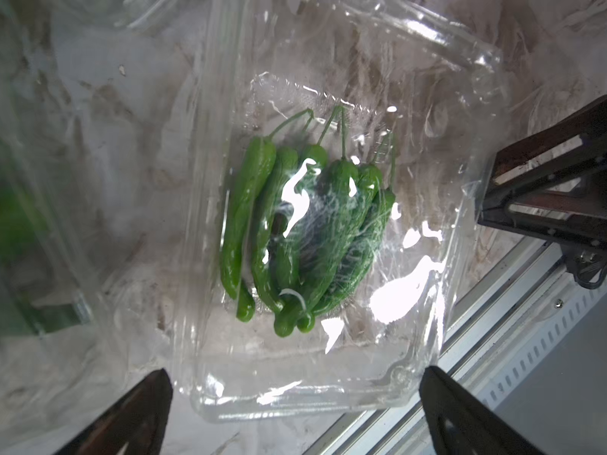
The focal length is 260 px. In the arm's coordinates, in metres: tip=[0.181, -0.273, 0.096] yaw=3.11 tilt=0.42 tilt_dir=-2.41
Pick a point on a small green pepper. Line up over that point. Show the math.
Small green pepper: pixel (259, 160)
Spot straight below the gripper: (265, 306)
Gap right in the image ~ 0.000 m
Gap up in the image ~ 0.079 m
Image right, in the arm's axes = (cos(yaw), sin(yaw)) = (cos(3.11), sin(3.11)) = (-1.000, 0.032)
Image up, in the arm's axes = (-sin(yaw), cos(yaw)) = (-0.032, -1.000)
Move = gap right * image right + gap up * image up = 0.000 * (-1.000, 0.032) + 0.079 * (-0.032, -1.000) = (-0.003, -0.079) m
Target = tip + move = (0.181, -0.273) + (-0.003, -0.079) = (0.178, -0.352) m
Length of the move = sqrt((-0.003)**2 + (-0.079)**2) = 0.079 m
Lined up before the move (within 0.02 m)? 0.079 >= 0.02, so no
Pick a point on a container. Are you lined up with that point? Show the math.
Container: pixel (381, 59)
Spot straight below the gripper: (265, 306)
Gap right in the image ~ 0.084 m
Gap up in the image ~ 0.142 m
Image right, in the arm's axes = (cos(yaw), sin(yaw)) = (cos(3.11), sin(3.11)) = (-1.000, 0.032)
Image up, in the arm's axes = (-sin(yaw), cos(yaw)) = (-0.032, -1.000)
Move = gap right * image right + gap up * image up = 0.084 * (-1.000, 0.032) + 0.142 * (-0.032, -1.000) = (-0.089, -0.139) m
Target = tip + move = (0.181, -0.273) + (-0.089, -0.139) = (0.092, -0.412) m
Length of the move = sqrt((-0.089)**2 + (-0.139)**2) = 0.165 m
Lined up (within 0.02 m)? 0.165 >= 0.02, so no
